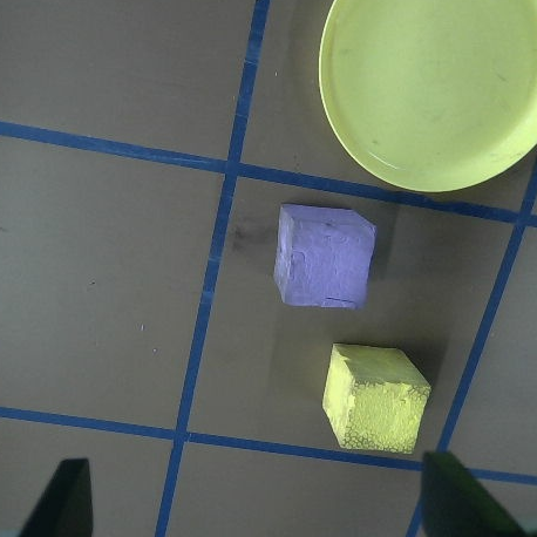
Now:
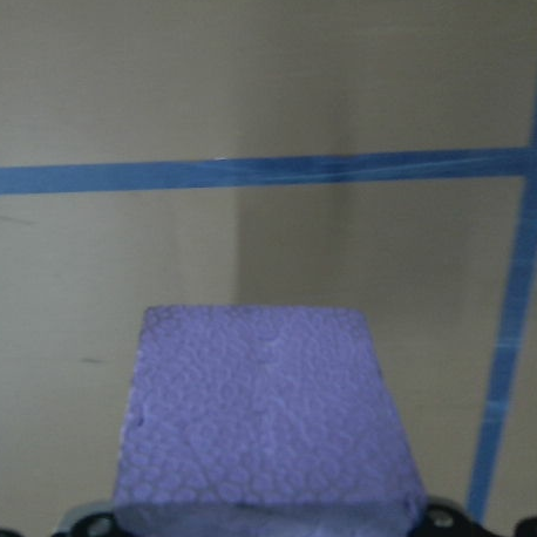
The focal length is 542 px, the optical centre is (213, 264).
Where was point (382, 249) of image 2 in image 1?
[158, 196]
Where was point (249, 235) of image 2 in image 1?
[96, 176]
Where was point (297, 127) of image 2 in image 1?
[125, 129]
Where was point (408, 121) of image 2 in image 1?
[174, 138]
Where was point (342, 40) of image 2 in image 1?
[148, 97]
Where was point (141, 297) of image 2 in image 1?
[37, 198]
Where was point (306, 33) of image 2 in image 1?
[133, 90]
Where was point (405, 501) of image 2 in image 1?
on the gripper
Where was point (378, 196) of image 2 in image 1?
[158, 170]
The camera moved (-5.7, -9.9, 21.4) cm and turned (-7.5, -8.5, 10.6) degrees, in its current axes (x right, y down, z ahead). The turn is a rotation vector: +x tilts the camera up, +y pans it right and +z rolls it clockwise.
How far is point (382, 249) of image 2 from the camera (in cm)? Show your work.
In image 1: (158, 196)
Lens distortion: small
With the camera's turn undone = (158, 196) rotated by (7.5, 8.5, -10.6) degrees = (219, 127)
Disparity in x = 219 − 382 = -163 px
Pixels from centre = 219 − 213 = 6 px
Depth = (focal length × move right − pixels from centre × move ahead) ÷ disparity = (542 × (-5.7) − 6 × 21.4) ÷ (-163) = (-3089.4 − 128.4) ÷ (-163) = -3217.8 ÷ (-163) = 19.7 cm
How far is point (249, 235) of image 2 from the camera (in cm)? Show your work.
In image 1: (96, 176)
Lens distortion: small
With the camera's turn undone = (96, 176) rotated by (7.5, 8.5, -10.6) degrees = (155, 120)
Disparity in y = 120 − 235 = -115 px
Pixels from centre = 120 − 264 = -144 px
Depth = (focal length × move down − pixels from centre × move ahead) ÷ disparity = (542 × (-9.9) − (-144) × 21.4) ÷ (-115) = (-5365.8 − (-3081.6)) ÷ (-115) = -2284.2 ÷ (-115) = 19.9 cm
